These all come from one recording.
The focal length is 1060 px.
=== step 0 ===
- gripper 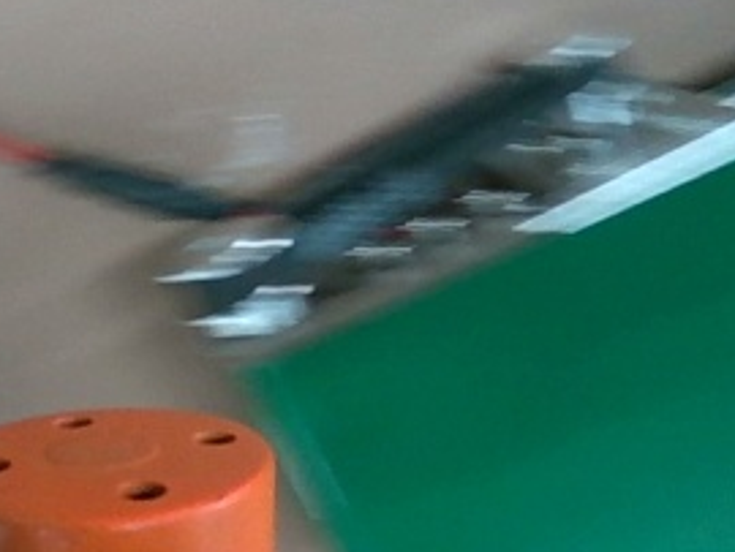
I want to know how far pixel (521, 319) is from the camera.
26.1 centimeters
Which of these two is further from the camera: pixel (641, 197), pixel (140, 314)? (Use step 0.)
pixel (140, 314)
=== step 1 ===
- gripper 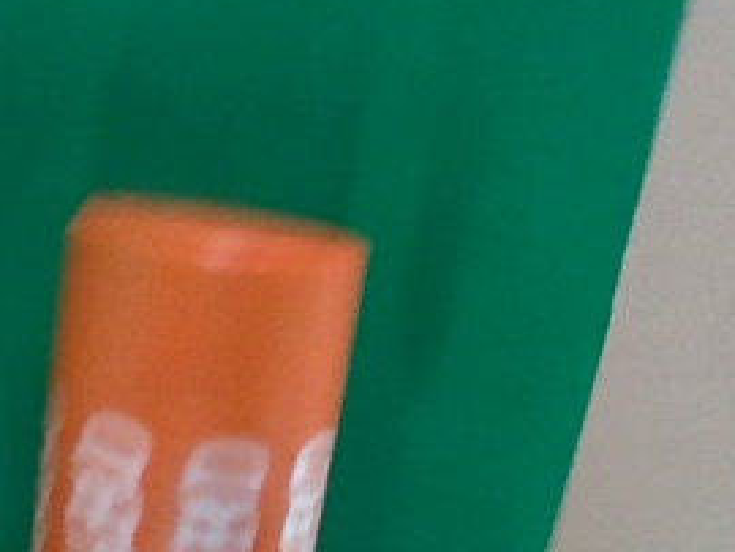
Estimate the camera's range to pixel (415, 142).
18.8 centimeters
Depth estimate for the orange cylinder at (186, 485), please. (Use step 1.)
13.7 centimeters
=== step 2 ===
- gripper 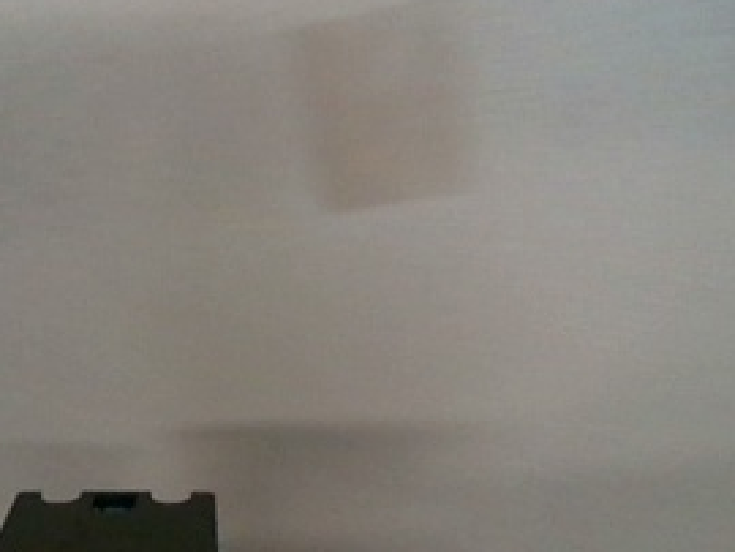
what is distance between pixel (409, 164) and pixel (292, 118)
1.9 centimeters
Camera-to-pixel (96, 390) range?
17.1 centimeters
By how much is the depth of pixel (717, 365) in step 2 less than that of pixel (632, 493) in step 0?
10.9 centimeters
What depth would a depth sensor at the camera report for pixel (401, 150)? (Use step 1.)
18.7 centimeters
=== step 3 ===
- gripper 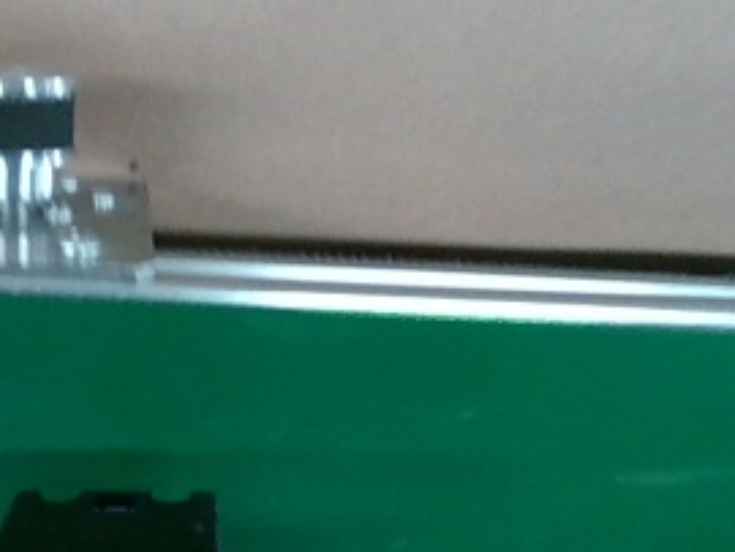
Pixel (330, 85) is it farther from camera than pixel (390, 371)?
yes
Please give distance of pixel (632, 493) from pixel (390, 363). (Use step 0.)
7.6 centimeters
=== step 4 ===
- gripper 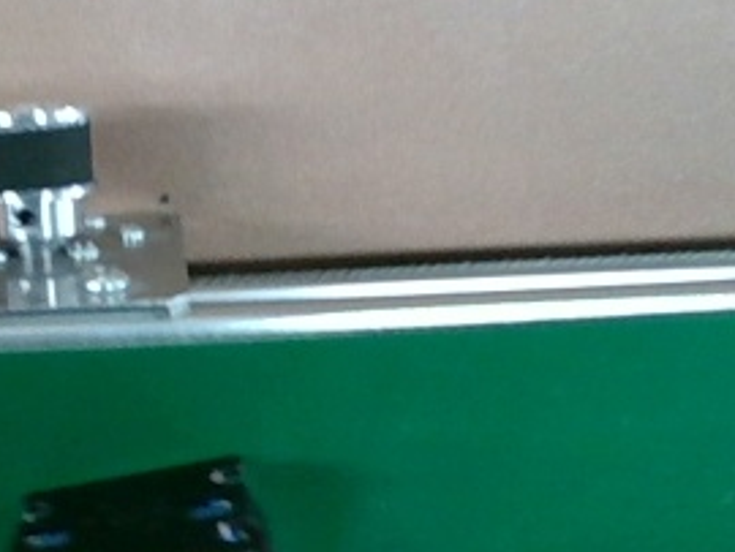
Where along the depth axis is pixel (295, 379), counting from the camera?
15.1 centimeters
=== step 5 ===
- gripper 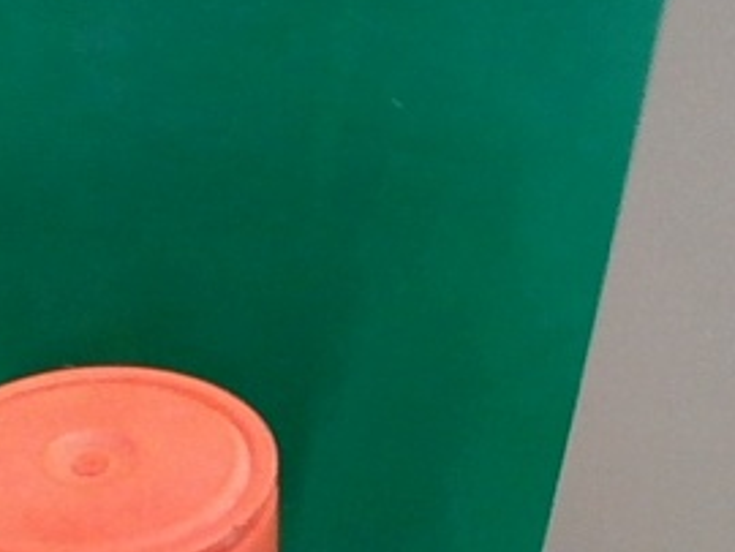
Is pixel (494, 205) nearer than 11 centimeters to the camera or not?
no
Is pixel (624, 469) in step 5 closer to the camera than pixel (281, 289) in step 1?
no
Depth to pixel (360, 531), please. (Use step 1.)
20.0 centimeters
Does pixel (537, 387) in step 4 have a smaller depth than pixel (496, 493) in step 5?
yes
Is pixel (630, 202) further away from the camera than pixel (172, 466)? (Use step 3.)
yes
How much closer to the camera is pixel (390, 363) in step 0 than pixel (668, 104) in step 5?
4.3 centimeters
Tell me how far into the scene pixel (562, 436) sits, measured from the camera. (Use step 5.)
21.8 centimeters
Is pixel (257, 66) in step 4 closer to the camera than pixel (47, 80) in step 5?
no
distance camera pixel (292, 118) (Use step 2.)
16.2 centimeters
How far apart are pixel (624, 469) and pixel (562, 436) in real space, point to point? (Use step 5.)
10.3 centimeters
